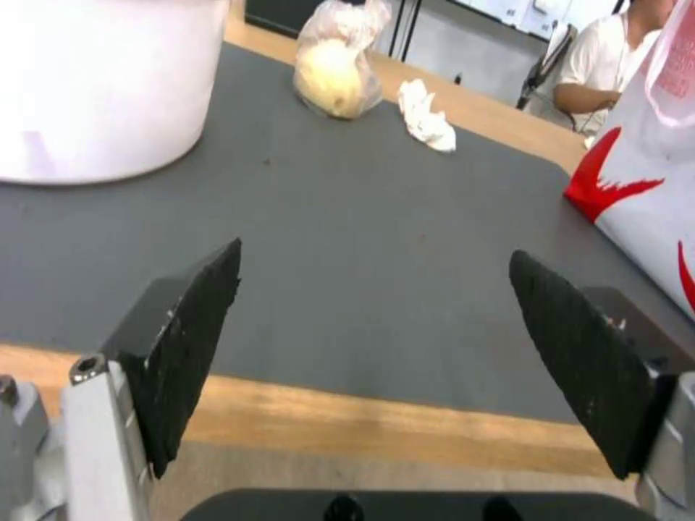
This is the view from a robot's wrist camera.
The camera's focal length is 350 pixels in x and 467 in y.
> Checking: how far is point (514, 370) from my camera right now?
Somewhere near 217 mm.
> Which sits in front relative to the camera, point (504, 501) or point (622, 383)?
Point (504, 501) is closest.
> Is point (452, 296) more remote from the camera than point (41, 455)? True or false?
True.
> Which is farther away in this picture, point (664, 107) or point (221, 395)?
Point (664, 107), by depth.
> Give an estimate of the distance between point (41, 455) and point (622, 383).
Approximately 127 mm.
